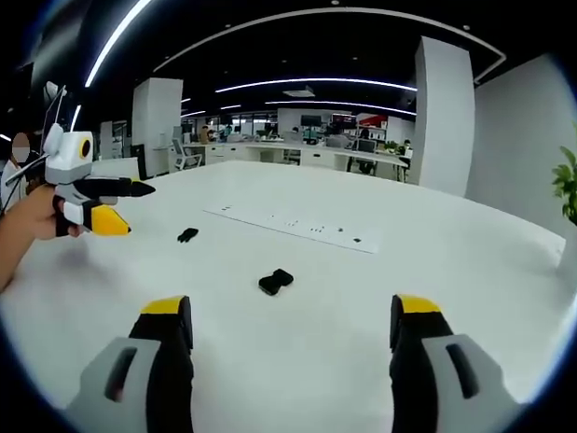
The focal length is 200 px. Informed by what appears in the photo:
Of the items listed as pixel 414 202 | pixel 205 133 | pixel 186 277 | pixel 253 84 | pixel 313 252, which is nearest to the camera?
pixel 186 277

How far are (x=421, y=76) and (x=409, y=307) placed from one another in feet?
9.325

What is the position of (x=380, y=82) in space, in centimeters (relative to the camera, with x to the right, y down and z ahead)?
(205.4, -298.6, 326.5)

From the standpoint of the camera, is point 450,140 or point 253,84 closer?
point 450,140

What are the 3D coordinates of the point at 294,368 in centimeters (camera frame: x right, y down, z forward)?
(0.3, 9.8, 9.9)

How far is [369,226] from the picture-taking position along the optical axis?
0.983 ft

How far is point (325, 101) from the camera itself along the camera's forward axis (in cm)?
465.4

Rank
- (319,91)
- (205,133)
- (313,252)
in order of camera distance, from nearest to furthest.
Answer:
(313,252) < (205,133) < (319,91)

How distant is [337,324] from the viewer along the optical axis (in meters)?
0.134

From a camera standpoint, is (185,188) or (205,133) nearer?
(185,188)

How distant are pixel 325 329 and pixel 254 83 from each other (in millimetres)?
5351

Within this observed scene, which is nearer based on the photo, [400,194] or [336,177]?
[400,194]

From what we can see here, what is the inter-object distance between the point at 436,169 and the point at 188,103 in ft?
20.424

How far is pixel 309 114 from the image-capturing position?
4723mm

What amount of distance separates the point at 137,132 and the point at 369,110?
603.4 cm

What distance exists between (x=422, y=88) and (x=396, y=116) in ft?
10.527

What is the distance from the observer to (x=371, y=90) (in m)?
4.153

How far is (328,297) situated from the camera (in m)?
0.161

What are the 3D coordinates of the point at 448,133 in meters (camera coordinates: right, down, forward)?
(1.854, -0.950, 1.546)

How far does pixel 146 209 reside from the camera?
32.6 cm

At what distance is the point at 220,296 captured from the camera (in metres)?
0.156

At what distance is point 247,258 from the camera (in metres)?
0.213

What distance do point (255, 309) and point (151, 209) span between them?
0.322 meters
